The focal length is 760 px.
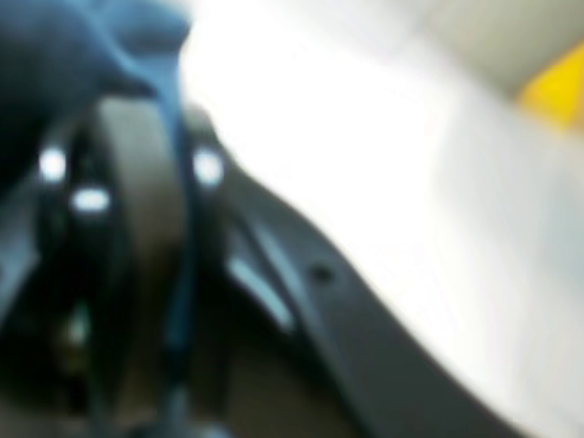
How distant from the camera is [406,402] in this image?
0.217 ft

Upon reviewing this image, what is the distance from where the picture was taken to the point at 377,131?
0.584 metres

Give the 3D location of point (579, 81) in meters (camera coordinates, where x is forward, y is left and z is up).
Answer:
(0.764, -0.260, 0.128)

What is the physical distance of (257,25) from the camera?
1.832 feet

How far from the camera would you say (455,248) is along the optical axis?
578 mm

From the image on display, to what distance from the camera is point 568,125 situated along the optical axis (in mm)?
722

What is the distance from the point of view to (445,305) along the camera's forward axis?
0.550 meters

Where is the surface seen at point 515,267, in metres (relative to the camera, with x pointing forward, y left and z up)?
(0.603, -0.160, -0.036)

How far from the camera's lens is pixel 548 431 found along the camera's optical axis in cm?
54.6

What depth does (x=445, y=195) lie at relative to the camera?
1.954ft

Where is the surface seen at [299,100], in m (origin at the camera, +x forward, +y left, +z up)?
(0.551, -0.002, 0.084)

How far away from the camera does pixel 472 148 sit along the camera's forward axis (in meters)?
0.636
